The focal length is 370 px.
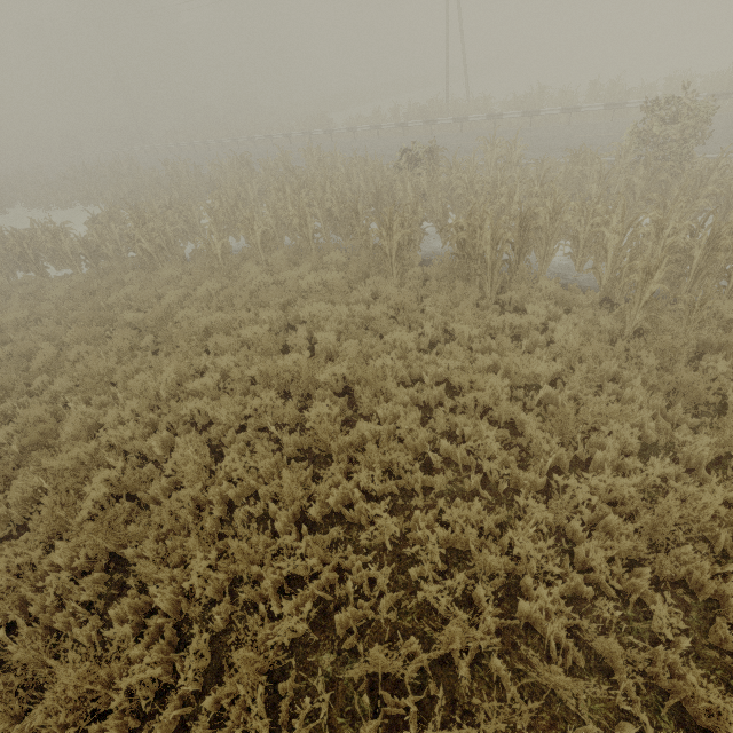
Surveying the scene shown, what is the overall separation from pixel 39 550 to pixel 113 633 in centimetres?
156

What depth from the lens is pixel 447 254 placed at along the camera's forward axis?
9117mm

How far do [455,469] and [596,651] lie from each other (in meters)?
2.37

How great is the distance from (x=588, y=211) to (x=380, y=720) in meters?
9.26

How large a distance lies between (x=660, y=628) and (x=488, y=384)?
3.31 m

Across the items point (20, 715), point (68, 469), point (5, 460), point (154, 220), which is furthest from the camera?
point (154, 220)

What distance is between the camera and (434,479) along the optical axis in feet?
16.3

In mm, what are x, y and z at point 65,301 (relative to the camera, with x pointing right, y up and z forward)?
(-9068, 1952, 11055)

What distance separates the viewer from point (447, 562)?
4379 millimetres

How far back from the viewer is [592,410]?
18.3 ft

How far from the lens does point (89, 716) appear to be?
3.46m

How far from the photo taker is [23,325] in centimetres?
1070

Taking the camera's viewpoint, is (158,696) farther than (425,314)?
No

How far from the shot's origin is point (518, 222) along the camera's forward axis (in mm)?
7922

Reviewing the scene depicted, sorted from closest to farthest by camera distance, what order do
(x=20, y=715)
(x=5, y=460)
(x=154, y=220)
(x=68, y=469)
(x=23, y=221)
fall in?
(x=20, y=715), (x=68, y=469), (x=5, y=460), (x=154, y=220), (x=23, y=221)

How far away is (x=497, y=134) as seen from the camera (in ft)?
65.8

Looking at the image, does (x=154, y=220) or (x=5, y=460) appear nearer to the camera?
(x=5, y=460)

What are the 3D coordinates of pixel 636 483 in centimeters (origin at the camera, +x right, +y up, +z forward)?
(318, -138, 432)

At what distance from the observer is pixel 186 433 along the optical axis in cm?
653

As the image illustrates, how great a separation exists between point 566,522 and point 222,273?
10.8 metres

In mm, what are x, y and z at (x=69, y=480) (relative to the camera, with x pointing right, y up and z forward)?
(-4387, -1682, 5410)

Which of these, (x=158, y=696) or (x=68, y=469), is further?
(x=68, y=469)
